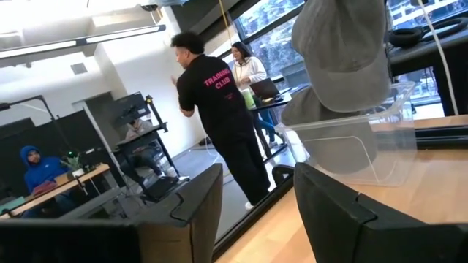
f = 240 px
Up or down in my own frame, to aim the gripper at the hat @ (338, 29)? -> Up.
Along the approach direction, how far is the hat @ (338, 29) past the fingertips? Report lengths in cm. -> About 32.6 centimetres.
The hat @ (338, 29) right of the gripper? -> Yes.
